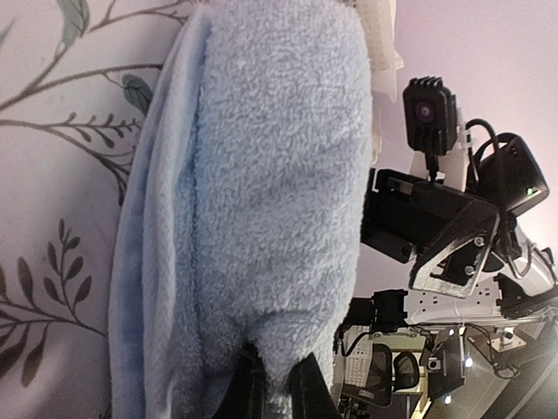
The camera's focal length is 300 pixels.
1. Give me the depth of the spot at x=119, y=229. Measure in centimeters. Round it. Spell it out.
Seven centimetres
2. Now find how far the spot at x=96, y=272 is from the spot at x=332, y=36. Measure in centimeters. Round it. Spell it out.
Nine centimetres
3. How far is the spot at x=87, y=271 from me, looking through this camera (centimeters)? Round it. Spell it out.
Six centimetres
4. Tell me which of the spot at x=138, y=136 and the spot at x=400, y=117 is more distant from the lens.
The spot at x=400, y=117
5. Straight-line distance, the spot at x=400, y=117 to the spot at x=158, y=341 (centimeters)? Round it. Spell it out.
Sixty-four centimetres
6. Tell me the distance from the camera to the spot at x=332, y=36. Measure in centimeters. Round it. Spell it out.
Seven centimetres
